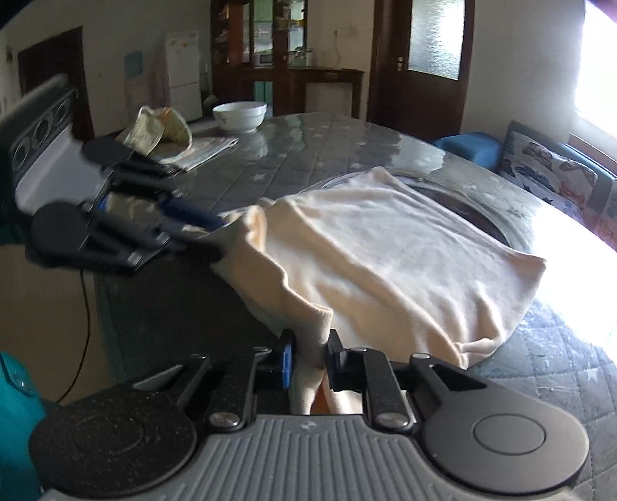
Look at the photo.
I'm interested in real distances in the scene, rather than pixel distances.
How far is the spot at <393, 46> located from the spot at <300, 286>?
2.694 meters
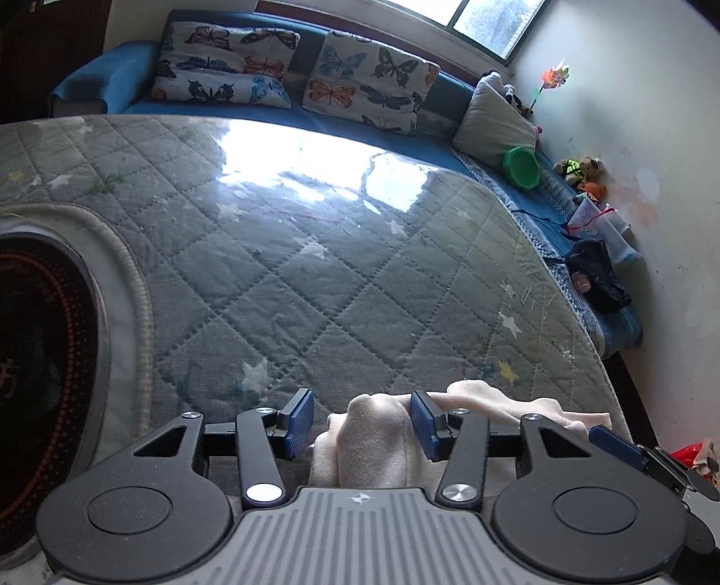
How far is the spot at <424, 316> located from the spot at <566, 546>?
0.225 meters
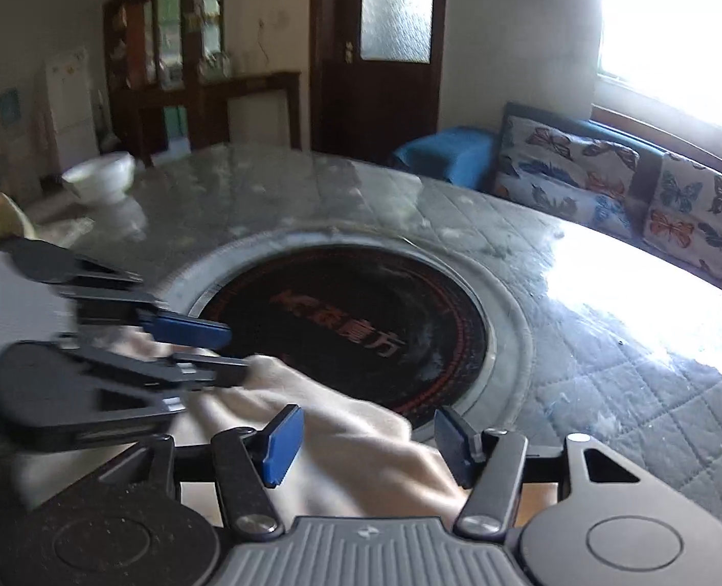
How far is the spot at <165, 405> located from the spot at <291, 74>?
2.491 meters
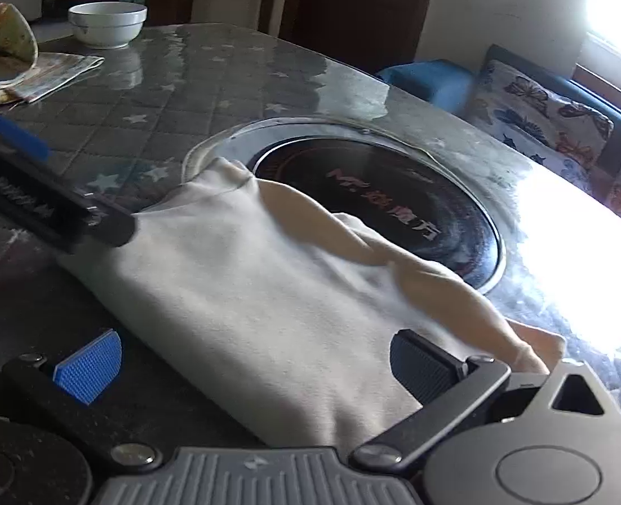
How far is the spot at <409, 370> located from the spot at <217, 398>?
0.088 meters
